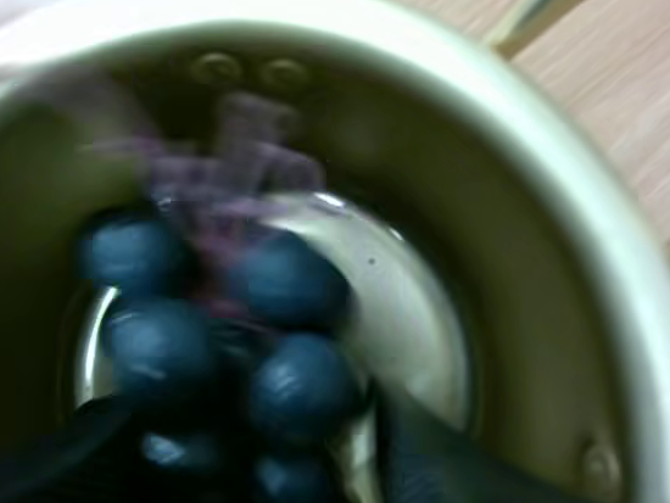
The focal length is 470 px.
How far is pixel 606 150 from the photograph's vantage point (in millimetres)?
149

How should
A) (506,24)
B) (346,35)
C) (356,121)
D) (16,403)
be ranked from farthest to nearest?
1. (506,24)
2. (16,403)
3. (356,121)
4. (346,35)

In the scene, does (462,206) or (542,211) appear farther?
(462,206)

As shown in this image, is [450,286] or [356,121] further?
[450,286]

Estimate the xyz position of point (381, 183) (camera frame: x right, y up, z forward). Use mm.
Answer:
(12, 18, 126)

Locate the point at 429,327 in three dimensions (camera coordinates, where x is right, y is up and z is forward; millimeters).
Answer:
(28, -22, 140)

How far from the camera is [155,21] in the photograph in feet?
0.284

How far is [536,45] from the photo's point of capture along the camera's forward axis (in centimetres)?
15.4

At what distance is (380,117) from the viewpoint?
0.330 feet

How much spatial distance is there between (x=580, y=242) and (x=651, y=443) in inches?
1.34

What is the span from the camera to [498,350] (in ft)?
0.402

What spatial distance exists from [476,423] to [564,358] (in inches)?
1.92

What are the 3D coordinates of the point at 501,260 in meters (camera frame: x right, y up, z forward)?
(0.038, -0.002, 0.108)

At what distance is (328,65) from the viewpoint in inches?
3.54

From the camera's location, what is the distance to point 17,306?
124 mm

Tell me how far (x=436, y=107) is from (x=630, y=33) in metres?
0.109

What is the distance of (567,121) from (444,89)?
0.022 metres

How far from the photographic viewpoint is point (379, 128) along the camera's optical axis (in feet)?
0.342

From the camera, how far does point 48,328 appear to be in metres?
0.137

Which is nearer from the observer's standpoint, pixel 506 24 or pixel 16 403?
pixel 16 403

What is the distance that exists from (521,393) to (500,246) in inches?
1.49

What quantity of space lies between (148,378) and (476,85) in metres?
0.082

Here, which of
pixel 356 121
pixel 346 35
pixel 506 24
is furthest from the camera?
pixel 506 24
